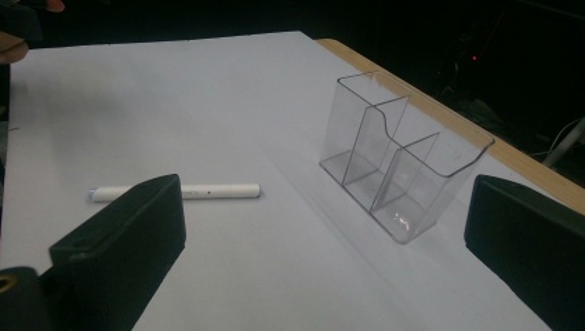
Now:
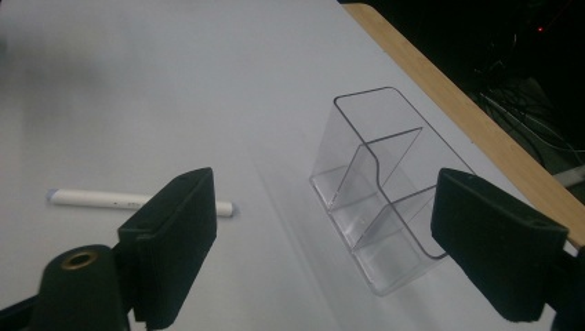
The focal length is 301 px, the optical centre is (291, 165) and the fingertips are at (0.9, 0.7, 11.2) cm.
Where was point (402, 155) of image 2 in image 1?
[401, 114]
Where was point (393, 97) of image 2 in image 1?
[382, 77]
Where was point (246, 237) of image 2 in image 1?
[275, 212]
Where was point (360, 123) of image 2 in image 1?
[363, 93]
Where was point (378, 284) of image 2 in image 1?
[399, 235]
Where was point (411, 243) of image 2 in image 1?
[427, 175]
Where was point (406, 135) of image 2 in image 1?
[400, 100]
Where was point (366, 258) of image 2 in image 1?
[384, 216]
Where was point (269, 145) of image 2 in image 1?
[277, 142]
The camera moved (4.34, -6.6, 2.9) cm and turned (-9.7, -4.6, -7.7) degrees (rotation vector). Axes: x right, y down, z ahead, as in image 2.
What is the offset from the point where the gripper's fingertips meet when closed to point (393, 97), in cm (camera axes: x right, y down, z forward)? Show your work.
In image 1: (382, 77)
Lens distortion: small
With the camera's turn undone = (382, 77) rotated by (9.7, 4.6, 7.7) degrees = (432, 31)
Shift in y = 31 - 97 = -66 px
Pixels from centre = 31 - 165 = -134 px
Depth = (focal length * move down - pixels from centre * move ahead) / shift = (301 * (-6.6) - (-134) * 2.9) / (-66) = (-1986.6 - (-388.6)) / (-66) = -1598 / (-66) = 24.2 cm
Right of the camera = (x - centre x) * depth / focal length = (393 - 291) * 24.2 / 301 = 8.2 cm
Down from the camera = (y - centre y) * depth / focal length = (97 - 165) * 24.2 / 301 = -5.5 cm
Offset = (right, down, depth) - fingertips = (8.2, -5.5, 24.2) - (0.9, 0.7, 11.2) = (7.3, -6.2, 13.0) cm
Between the fingers? no
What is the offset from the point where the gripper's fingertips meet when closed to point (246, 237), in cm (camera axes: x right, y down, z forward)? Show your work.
In image 1: (275, 212)
Lens distortion: small
With the camera's turn undone = (275, 212) rotated by (9.7, 4.6, 7.7) degrees = (297, 160)
Shift in y = 160 - 237 = -77 px
Pixels from centre = 160 - 165 = -5 px
Depth = (focal length * move down - pixels from centre * move ahead) / shift = (301 * (-6.6) - (-5) * 2.9) / (-77) = (-1986.6 - (-14.5)) / (-77) = -1972.1 / (-77) = 25.6 cm
Right of the camera = (x - centre x) * depth / focal length = (246 - 291) * 25.6 / 301 = -3.8 cm
Down from the camera = (y - centre y) * depth / focal length = (237 - 165) * 25.6 / 301 = 6.1 cm
Offset = (right, down, depth) - fingertips = (-3.8, 6.1, 25.6) - (0.9, 0.7, 11.2) = (-4.7, 5.4, 14.4) cm
Between the fingers? no
